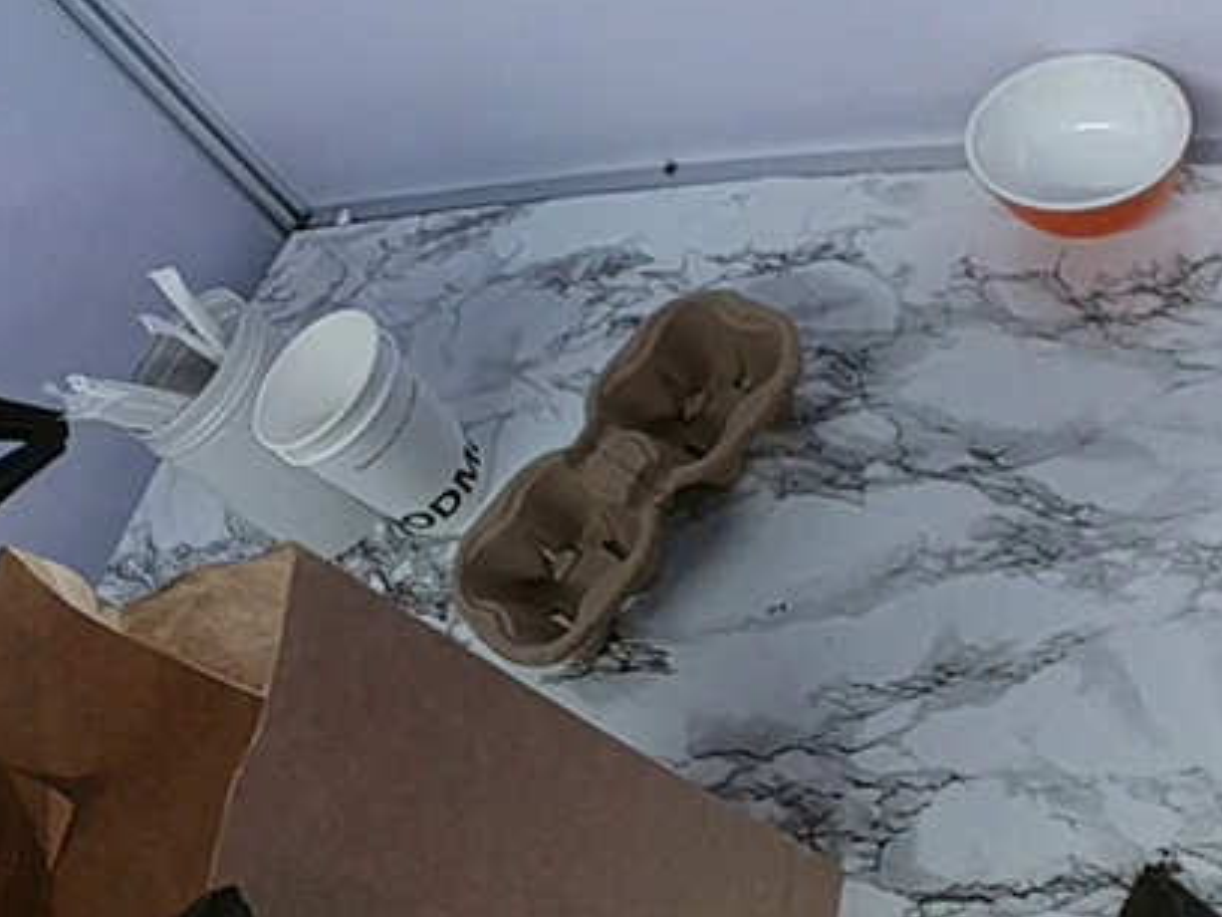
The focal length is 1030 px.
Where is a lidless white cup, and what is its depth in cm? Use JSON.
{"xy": [348, 413], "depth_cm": 50.3}
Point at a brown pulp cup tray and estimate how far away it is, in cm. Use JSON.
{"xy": [560, 551], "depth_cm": 53.0}
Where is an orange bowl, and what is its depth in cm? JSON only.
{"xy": [1077, 144], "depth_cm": 50.9}
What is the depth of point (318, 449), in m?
0.511
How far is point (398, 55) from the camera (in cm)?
70.8
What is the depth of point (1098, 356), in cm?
46.8
